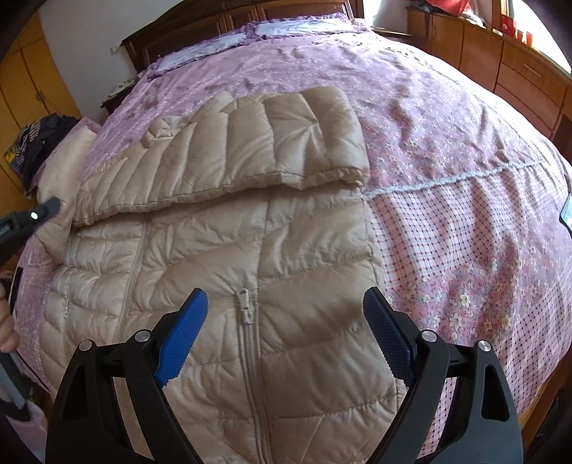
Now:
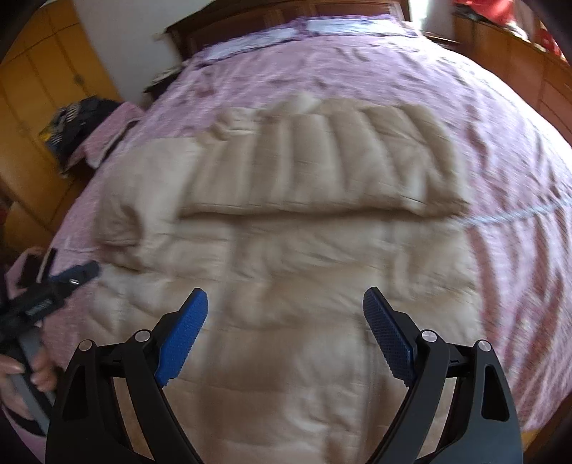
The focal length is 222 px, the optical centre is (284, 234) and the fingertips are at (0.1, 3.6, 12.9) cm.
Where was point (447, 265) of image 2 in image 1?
[335, 237]
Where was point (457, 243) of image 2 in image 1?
[351, 214]
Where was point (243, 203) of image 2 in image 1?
[147, 201]
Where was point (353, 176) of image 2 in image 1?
[237, 162]
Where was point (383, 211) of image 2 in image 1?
[266, 191]
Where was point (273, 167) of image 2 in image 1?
[172, 166]
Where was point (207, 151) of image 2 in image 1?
[131, 159]
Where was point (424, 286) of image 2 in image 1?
[302, 261]
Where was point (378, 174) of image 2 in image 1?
[259, 156]
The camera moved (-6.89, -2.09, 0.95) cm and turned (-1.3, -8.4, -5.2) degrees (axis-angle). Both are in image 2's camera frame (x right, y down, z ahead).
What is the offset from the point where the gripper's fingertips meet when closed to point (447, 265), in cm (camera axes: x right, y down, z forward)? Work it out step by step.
In image 1: (335, 237)
Lens distortion: too large to triangulate
Depth ~ 13.5 cm
Right of the camera ~ 12.5 cm
Down from the camera ~ 2.4 cm
From the fingertips = (right, down, depth) - fingertips = (12.5, 2.4, 13.5) - (0.1, 3.6, 12.9) = (12.4, -1.2, 0.6) cm
Between the fingers? no
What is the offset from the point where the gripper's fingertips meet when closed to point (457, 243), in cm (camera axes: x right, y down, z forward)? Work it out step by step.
In image 1: (351, 214)
Lens distortion: too large to triangulate
Depth ~ 14.1 cm
Right of the camera ~ 14.1 cm
Down from the camera ~ 0.7 cm
From the fingertips = (right, down, depth) - fingertips = (14.1, 0.7, 14.1) - (0.1, 3.6, 12.9) = (14.0, -2.9, 1.2) cm
Between the fingers? no
